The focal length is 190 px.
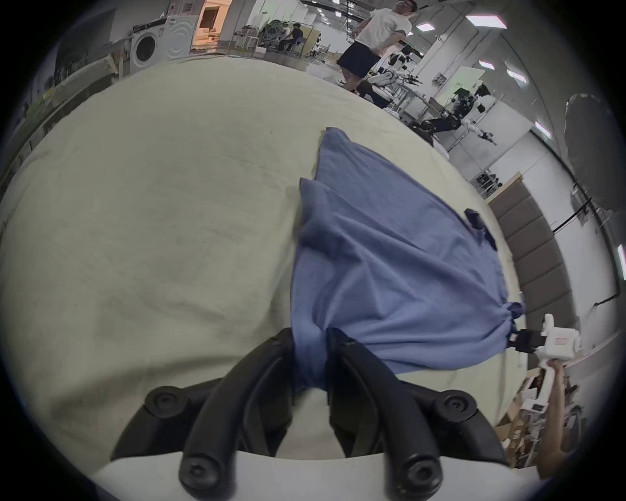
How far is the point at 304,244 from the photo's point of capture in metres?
0.15

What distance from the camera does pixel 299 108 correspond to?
0.28 m

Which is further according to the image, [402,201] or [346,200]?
[402,201]

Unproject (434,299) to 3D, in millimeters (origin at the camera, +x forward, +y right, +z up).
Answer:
(175, 136, -54)

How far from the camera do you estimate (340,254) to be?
5.69 inches

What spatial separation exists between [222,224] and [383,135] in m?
0.46

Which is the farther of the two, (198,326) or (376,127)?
(376,127)

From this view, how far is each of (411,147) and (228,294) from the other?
638 mm

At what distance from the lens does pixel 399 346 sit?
0.450 feet

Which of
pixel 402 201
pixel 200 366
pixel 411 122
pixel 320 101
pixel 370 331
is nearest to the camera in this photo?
pixel 200 366

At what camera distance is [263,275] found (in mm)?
122

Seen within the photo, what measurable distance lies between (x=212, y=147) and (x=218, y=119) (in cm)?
7.4

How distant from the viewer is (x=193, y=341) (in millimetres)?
85

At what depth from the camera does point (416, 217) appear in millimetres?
244

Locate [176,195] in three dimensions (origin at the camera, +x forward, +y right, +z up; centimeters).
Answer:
(11.9, -11.0, 4.5)

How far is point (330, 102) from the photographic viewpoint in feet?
1.25

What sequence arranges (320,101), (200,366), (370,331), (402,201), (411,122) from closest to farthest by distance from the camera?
1. (200,366)
2. (370,331)
3. (402,201)
4. (320,101)
5. (411,122)

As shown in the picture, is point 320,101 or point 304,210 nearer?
point 304,210

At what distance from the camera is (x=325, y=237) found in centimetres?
14.6

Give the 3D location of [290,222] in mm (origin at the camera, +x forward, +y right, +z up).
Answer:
(151, -18, 24)

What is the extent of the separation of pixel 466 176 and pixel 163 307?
334.2cm

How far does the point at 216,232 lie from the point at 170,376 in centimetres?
10.1

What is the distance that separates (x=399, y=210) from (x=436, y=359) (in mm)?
190
